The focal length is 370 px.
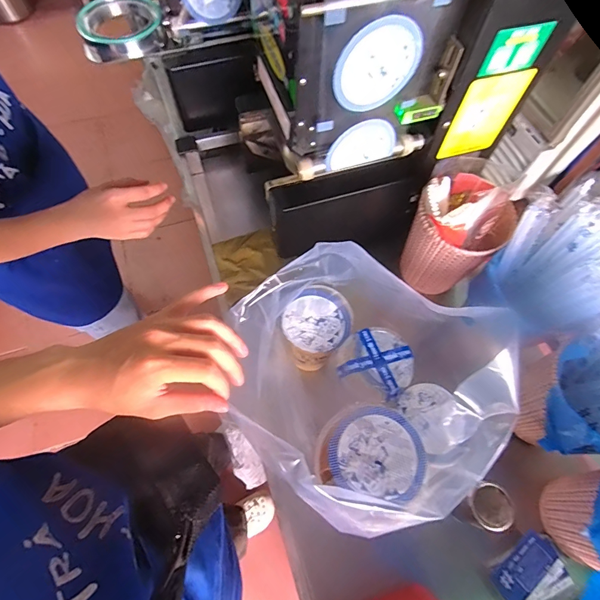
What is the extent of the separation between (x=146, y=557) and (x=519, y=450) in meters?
0.547

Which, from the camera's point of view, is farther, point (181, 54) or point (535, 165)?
point (535, 165)

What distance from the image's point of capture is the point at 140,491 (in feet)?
1.203

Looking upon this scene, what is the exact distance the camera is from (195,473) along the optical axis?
0.400 meters

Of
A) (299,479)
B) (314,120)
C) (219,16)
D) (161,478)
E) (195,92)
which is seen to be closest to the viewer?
(299,479)

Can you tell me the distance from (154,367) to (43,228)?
0.360 metres

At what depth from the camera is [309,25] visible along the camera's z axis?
0.354m

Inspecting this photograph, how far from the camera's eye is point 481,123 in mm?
498

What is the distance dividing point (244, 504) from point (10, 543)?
3.477 ft

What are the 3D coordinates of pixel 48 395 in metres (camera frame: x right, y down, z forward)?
(-0.202, 0.077, 0.300)

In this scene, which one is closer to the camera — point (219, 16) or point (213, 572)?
point (213, 572)

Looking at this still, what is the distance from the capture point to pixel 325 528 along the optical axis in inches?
30.10

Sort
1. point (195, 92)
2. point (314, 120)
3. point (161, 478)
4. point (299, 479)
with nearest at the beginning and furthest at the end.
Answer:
point (299, 479), point (161, 478), point (314, 120), point (195, 92)

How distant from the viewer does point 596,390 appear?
458 mm

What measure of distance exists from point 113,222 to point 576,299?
58.9 cm

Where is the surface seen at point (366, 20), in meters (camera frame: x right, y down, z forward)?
(0.063, -0.265, 0.356)

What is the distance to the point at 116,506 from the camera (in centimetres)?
33.3

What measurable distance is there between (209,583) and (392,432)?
0.279m

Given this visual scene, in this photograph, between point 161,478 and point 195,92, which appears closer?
point 161,478

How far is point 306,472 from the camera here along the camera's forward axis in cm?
34.1

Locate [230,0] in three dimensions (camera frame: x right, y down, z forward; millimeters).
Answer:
(-112, -484, 606)

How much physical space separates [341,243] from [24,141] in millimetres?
619

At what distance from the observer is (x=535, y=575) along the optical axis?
49.0 centimetres
